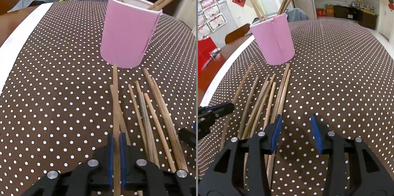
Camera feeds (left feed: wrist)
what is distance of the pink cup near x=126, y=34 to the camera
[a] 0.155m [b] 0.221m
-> a
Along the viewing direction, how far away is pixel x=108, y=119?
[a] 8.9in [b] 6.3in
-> b
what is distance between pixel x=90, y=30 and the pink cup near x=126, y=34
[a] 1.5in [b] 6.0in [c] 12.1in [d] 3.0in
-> b
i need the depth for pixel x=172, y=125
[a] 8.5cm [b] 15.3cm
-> b
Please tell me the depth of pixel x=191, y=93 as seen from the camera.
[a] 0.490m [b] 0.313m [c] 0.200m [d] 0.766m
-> c
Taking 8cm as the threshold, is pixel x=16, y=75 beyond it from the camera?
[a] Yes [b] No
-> a
